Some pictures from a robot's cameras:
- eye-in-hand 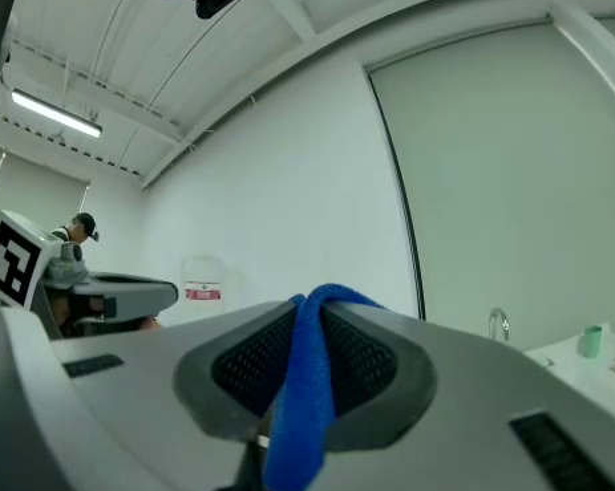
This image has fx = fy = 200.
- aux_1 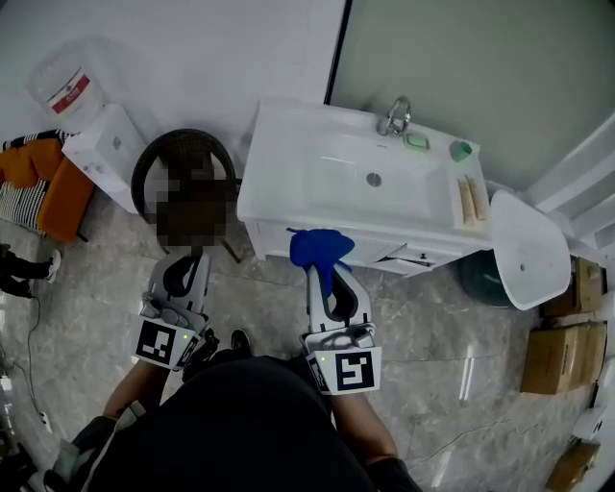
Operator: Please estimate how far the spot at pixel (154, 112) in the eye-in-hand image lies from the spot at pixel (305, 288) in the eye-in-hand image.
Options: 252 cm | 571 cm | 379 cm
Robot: 252 cm
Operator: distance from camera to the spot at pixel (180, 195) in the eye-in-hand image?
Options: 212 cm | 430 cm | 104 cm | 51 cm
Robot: 212 cm
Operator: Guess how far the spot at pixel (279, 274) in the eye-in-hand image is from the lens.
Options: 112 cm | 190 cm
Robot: 112 cm
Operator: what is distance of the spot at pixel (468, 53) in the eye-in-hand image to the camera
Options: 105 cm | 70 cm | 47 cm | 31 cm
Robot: 70 cm
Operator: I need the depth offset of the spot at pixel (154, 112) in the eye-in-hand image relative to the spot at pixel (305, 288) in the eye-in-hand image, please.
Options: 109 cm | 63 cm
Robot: 63 cm
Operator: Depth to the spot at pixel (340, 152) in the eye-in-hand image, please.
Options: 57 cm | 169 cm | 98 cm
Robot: 98 cm
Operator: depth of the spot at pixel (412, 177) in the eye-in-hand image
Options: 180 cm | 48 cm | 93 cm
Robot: 93 cm
